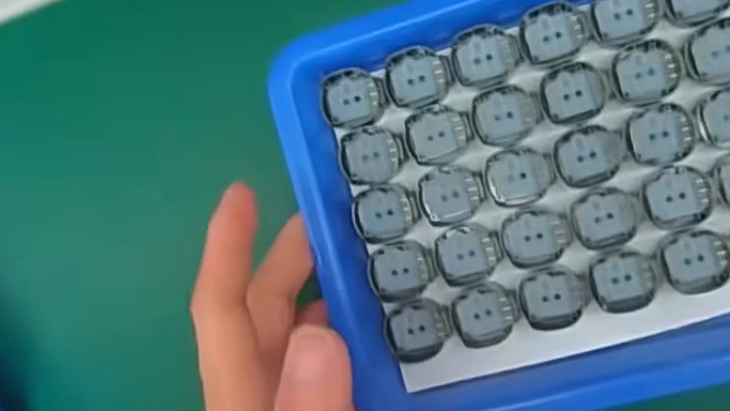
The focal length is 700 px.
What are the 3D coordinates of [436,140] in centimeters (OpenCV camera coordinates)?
(3.1, -2.7, 29.2)

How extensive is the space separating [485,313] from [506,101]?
8.9 centimetres

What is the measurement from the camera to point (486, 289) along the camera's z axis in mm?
292

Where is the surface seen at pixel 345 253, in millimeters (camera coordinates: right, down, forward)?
(-7, 20, 299)

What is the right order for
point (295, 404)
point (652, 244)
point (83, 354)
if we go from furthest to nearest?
point (83, 354) → point (652, 244) → point (295, 404)

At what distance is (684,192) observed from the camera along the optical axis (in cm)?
26.5

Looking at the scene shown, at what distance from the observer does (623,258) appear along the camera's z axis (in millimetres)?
274

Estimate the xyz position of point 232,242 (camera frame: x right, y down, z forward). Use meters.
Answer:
(-0.046, 0.013, 0.253)

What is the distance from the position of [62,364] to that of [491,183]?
27.8cm

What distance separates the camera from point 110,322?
0.441m

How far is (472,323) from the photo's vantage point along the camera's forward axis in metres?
0.294

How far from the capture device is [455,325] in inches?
11.65

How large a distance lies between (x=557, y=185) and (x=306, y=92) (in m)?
0.113

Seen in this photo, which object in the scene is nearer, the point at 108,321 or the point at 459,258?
the point at 459,258

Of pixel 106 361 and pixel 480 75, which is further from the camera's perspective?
pixel 106 361

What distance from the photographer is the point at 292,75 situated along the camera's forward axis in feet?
0.962

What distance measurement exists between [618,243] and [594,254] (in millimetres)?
10

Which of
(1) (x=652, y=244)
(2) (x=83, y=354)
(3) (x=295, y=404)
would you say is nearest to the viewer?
(3) (x=295, y=404)

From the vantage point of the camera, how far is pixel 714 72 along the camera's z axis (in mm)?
261

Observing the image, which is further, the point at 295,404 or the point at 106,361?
the point at 106,361

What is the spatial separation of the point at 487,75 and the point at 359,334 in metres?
0.120

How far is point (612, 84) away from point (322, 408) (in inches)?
6.60

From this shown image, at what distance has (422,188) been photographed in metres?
0.296
